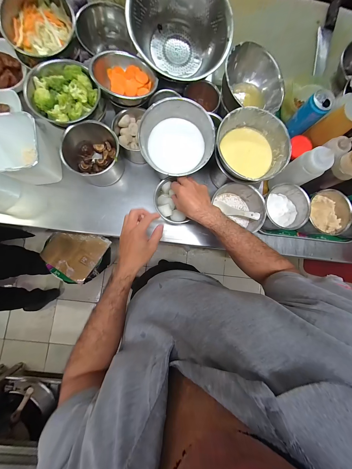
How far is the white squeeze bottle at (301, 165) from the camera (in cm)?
44.5
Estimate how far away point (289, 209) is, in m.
0.432
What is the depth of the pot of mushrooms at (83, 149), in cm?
46.6
